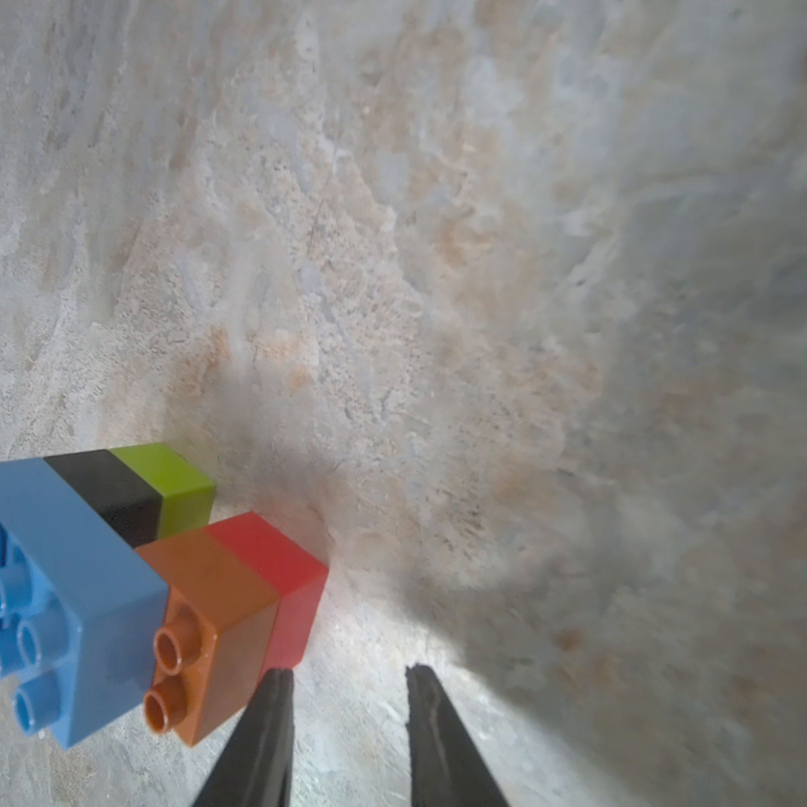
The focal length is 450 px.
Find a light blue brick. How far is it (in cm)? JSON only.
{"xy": [77, 595], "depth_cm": 9.1}
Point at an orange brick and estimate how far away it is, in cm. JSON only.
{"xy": [220, 615], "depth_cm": 9.7}
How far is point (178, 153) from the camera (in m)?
0.148
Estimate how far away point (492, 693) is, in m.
0.101
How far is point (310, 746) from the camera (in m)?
0.134
